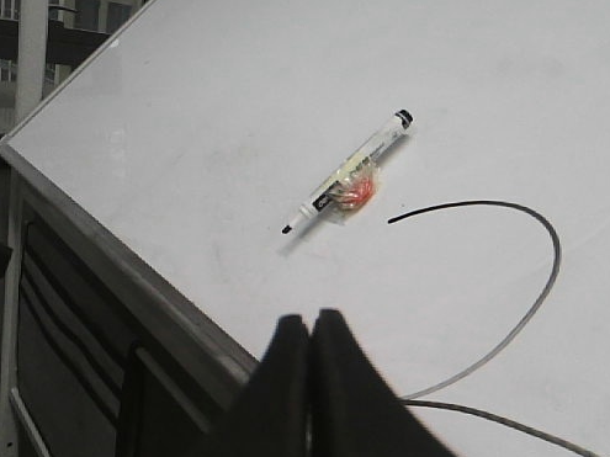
Where in the image do you see a marker, and how far from the camera (in centimetres)? Answer: 346,174, 46 cm
I want to know how far the surface at 489,394 is from the surface at 288,164. Roughly is fine. Answer in a sentence. Answer: In the real scene, the surface at 489,394 and the surface at 288,164 are separated by 28 cm, point to point.
Is the surface at 338,307 or is the surface at 295,19 the farther one from the camera? Answer in a sentence. Answer: Of the surface at 338,307 and the surface at 295,19, the more remote from the camera is the surface at 295,19.
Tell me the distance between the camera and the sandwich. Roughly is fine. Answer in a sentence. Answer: I don't see a sandwich.
